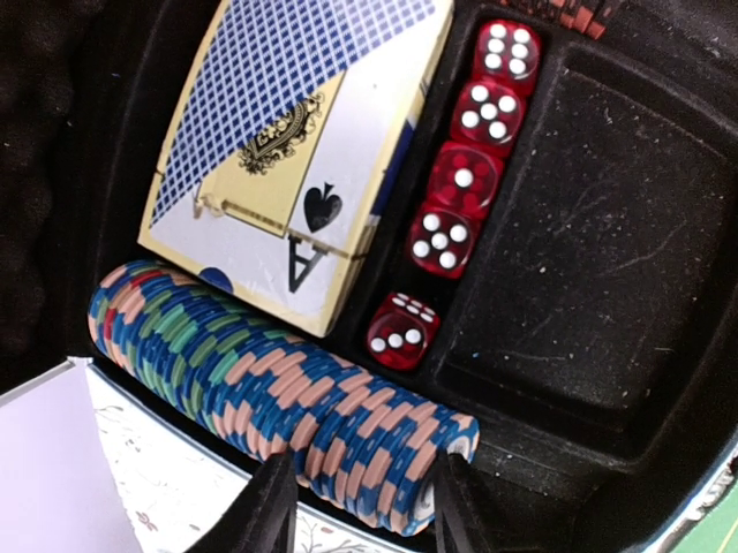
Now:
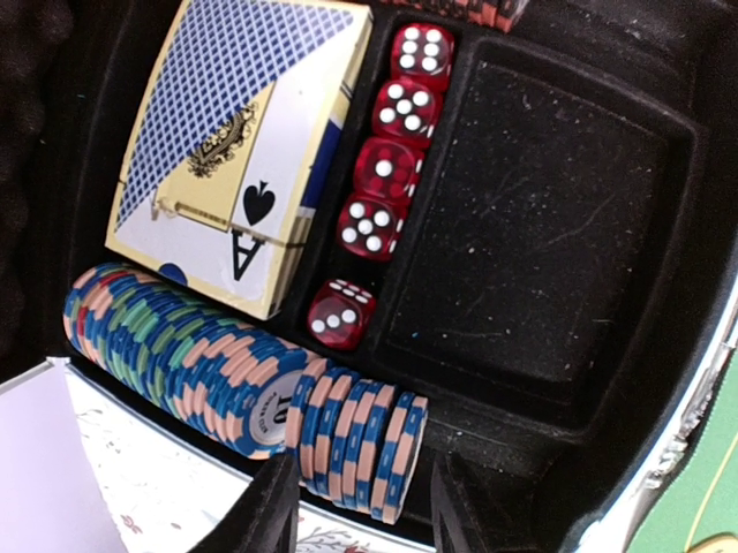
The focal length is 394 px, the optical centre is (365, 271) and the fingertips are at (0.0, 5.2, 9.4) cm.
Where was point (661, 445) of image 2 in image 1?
[712, 479]
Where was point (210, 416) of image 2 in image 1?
[254, 437]
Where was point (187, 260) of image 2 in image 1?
[234, 266]
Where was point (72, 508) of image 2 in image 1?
[85, 501]
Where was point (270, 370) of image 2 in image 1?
[324, 392]
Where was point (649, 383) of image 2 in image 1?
[709, 416]
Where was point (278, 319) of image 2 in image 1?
[333, 335]
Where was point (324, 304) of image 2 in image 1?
[386, 321]
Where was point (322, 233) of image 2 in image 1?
[387, 243]
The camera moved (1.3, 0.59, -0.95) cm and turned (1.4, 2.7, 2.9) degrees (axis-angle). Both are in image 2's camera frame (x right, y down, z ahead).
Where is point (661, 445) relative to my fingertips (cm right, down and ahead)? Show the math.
Same point in image 1: (712, 479)
Lens distortion: too large to triangulate
Depth ~ 8.0 cm
Right of the camera ~ 8.2 cm
Down from the camera ~ 4.8 cm
From the fingertips = (right, down, depth) - fingertips = (8.2, 4.8, 8.0) - (0.0, 5.2, 9.4) = (8.2, -0.4, -1.4) cm
Between the fingers? no
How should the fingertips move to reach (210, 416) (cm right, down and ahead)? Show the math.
Same point in image 1: (254, 437)
Lens distortion: large, but it has little effect on this depth
With the camera's turn undone = (254, 437) rotated by (-1.4, -2.7, -2.9) degrees = (241, 457)
Shift in y = 457 - 416 = 41 px
Pixels from centre = 457 - 271 = 186 px
Depth = (focal length * move down - pixels from centre * move ahead) / shift = (394 * 0.59 - 186 * (-0.95)) / 41 = (232.46 - (-176.7)) / 41 = 409.16 / 41 = 10.0 cm
Right of the camera ~ -4.4 cm
Down from the camera ~ 4.1 cm
From the fingertips = (right, down, depth) - fingertips = (-4.4, 4.1, 10.0) - (0.0, 5.2, 9.4) = (-4.4, -1.1, 0.6) cm
Between the fingers? maybe
